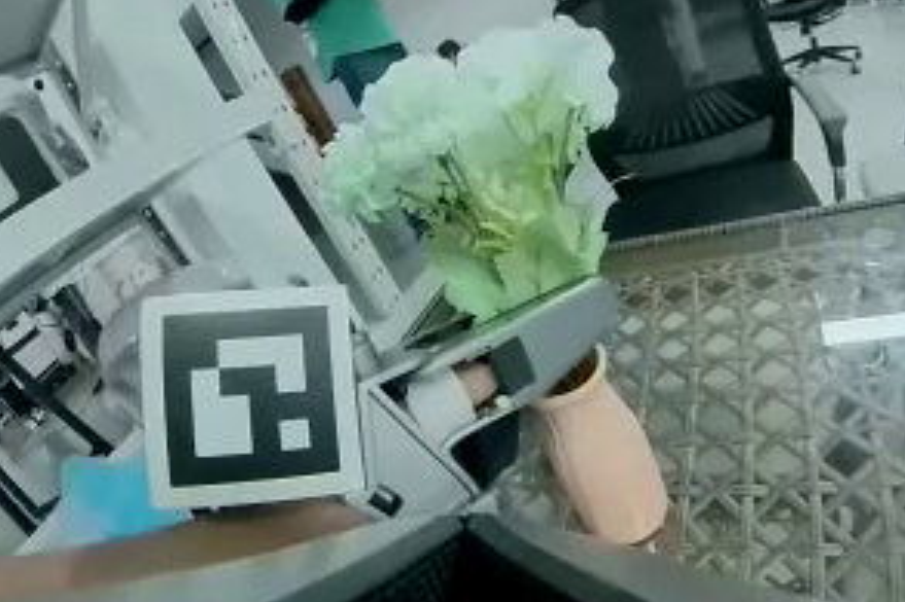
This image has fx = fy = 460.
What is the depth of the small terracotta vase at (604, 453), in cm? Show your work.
Real size ~ 5.1 cm
Endpoints: (557, 477), (643, 434)
Size in the image = sqrt((643 - 557)**2 + (477 - 434)**2) = 96 px
Distance = focal length * real size / size in the image = 460 * 5.1 / 96 = 24.4 cm
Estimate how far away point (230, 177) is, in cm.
101.6
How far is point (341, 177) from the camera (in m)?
0.173
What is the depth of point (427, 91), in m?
0.168
